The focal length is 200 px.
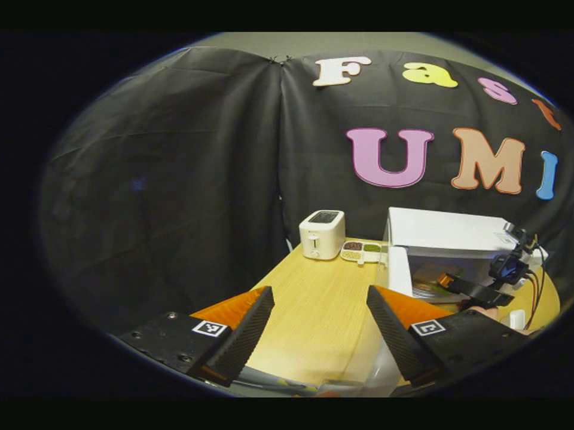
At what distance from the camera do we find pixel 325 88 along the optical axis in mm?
623

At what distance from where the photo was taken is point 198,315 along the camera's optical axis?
0.09 m

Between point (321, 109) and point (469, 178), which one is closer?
point (469, 178)

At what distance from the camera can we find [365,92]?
1.786ft

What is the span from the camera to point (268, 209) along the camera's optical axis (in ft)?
2.75

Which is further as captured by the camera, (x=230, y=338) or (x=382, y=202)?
(x=382, y=202)

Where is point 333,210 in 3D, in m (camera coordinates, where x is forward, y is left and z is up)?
(0.764, -0.189, 0.021)

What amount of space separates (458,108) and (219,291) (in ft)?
3.92

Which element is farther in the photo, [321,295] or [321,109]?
[321,109]

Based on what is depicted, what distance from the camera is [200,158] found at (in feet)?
1.79

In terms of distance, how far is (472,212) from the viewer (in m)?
0.45

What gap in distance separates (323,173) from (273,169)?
224 millimetres

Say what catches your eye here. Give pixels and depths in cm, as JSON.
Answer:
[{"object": "door", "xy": [399, 270], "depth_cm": 21.9}, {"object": "white microwave oven", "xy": [445, 239], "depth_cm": 26.1}, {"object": "white toaster", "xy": [322, 233], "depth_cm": 59.8}, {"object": "wooden table", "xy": [320, 298], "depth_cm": 45.8}]

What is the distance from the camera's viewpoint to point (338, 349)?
0.936 feet

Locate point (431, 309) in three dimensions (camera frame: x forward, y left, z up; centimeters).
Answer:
(7.8, -8.6, -6.8)

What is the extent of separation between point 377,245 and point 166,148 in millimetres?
841

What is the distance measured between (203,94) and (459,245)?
0.83m

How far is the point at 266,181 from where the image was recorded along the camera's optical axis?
2.641 feet
